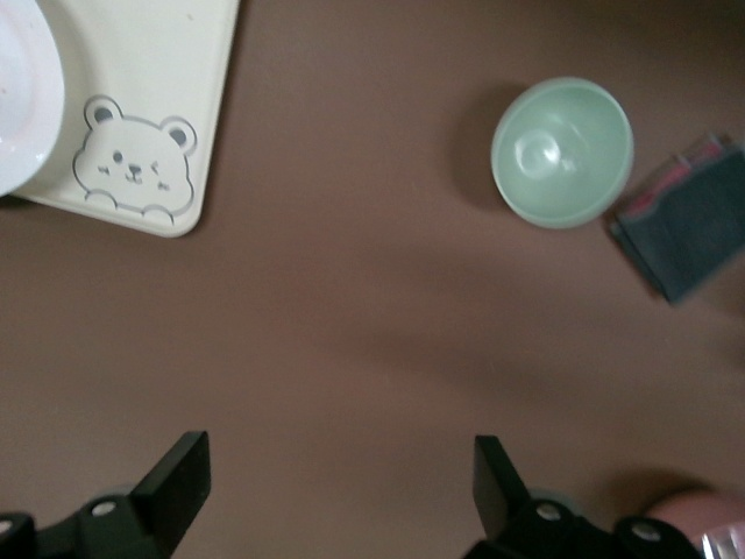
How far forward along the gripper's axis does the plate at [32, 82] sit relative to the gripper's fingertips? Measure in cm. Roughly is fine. 27 cm
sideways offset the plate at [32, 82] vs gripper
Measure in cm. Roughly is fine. Left: 30 cm
